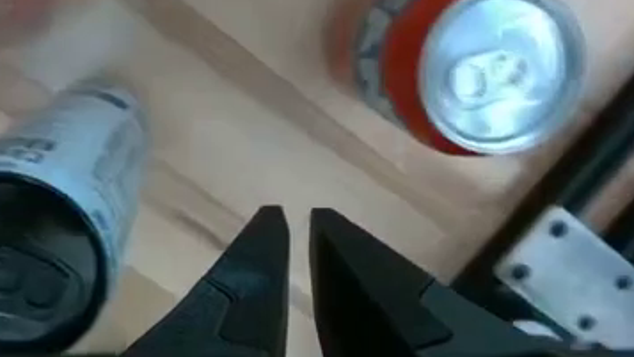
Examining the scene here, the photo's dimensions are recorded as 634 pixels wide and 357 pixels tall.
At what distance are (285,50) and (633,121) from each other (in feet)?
0.62

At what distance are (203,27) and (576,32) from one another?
0.552ft

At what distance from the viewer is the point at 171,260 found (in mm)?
312

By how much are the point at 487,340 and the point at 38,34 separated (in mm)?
266

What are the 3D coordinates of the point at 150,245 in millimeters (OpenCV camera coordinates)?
(-91, 36, 307)

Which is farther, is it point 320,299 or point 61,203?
point 61,203

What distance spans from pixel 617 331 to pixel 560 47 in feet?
0.73

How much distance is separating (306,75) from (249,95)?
0.03 metres

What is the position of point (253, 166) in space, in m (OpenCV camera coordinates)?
(-0.035, -0.007, 0.305)

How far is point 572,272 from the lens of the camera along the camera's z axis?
1.087 ft

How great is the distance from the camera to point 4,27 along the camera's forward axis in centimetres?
19.9

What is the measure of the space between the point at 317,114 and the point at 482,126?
0.417ft

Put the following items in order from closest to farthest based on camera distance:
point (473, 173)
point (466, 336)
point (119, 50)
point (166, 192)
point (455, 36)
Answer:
1. point (466, 336)
2. point (455, 36)
3. point (119, 50)
4. point (166, 192)
5. point (473, 173)

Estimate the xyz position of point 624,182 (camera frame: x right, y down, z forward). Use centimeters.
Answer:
(17.0, 0.1, 34.0)

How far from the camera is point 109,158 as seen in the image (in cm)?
17.7

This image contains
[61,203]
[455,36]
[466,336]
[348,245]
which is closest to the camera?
[466,336]

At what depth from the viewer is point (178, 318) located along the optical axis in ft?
0.21

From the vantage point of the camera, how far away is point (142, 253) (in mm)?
308

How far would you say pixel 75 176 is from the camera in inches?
5.86

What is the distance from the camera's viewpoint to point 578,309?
0.34 metres

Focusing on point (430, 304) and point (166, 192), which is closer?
point (430, 304)

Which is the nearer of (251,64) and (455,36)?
(455,36)

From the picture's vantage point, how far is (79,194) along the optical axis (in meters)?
0.14
